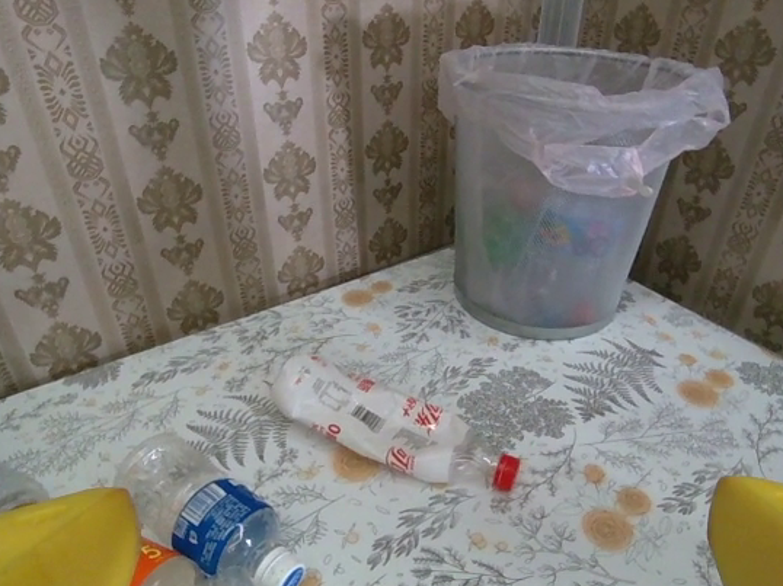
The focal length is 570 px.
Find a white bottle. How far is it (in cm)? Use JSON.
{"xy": [204, 514], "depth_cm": 39.6}
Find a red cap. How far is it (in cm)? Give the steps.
Position in the image: (505, 476)
Endpoints: (501, 488), (512, 455)
Span in the image = sqrt((512 - 501)^2 + (488 - 455)^2) = 35 px
True span: about 2.9 cm
Depth = focal length * true span / span in the image = 570 * 2.9 / 35 = 47.2 cm
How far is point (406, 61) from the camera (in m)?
0.701
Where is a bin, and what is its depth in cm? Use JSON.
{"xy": [569, 134], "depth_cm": 50.0}
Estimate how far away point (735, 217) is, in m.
0.711
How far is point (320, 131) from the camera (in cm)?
67.2
